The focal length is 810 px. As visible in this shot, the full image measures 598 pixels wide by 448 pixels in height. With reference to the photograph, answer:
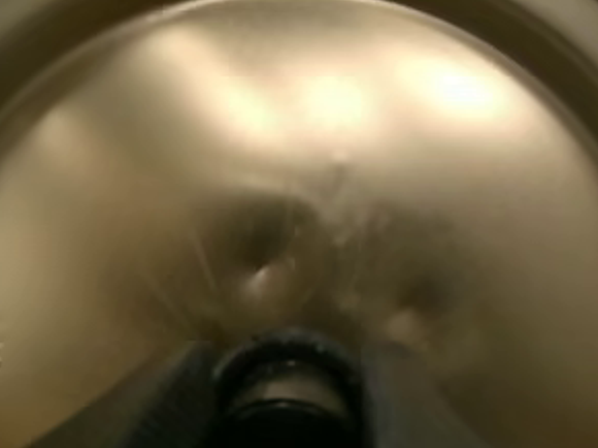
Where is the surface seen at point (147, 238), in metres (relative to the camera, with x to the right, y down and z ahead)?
(-0.027, 0.002, 0.150)

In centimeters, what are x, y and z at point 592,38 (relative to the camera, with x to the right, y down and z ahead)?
(5.4, -3.4, 14.2)

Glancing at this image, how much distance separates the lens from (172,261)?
0.150 meters

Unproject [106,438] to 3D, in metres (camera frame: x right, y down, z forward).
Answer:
(-0.021, 0.023, 0.092)

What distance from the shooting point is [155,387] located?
0.107m

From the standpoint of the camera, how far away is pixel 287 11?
15.1cm

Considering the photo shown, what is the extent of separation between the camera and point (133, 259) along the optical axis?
151 millimetres

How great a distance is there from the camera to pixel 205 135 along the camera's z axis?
148 mm

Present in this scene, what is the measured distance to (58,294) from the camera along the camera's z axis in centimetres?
15.2

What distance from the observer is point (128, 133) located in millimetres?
150

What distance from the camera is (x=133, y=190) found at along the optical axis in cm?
15.0

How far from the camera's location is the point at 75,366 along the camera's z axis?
15.3 cm
